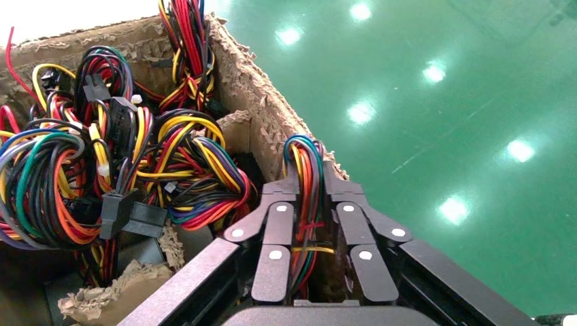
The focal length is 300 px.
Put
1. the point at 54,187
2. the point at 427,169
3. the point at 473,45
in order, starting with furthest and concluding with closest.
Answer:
the point at 473,45
the point at 427,169
the point at 54,187

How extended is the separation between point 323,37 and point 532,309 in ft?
5.42

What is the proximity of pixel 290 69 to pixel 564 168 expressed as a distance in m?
1.53

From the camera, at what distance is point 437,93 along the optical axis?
66.26 inches

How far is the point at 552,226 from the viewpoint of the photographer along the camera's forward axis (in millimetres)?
1359

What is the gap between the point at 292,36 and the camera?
68.53 inches

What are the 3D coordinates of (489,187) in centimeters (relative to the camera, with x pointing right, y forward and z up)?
(96.1, 142.2, -10.4)

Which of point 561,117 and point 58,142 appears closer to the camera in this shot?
point 58,142

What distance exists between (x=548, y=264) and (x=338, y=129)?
107.8 cm

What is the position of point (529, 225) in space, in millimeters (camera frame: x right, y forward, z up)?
(1099, 1349, -271)

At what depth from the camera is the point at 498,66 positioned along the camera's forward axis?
1887mm

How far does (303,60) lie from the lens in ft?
5.42

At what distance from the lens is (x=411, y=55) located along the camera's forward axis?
1.81 m

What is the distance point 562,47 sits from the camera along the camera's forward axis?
206.3 cm

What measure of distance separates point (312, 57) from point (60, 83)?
1622 mm

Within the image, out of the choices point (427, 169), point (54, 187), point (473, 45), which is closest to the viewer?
point (54, 187)

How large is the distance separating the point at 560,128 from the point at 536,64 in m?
0.53

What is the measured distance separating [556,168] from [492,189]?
440 millimetres

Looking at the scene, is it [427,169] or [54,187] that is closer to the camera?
[54,187]

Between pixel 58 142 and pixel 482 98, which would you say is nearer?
pixel 58 142

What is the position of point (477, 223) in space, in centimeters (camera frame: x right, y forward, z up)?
(83.8, 132.0, -25.8)

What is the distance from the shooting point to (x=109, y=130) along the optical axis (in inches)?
5.57

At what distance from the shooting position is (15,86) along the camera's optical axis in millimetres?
173
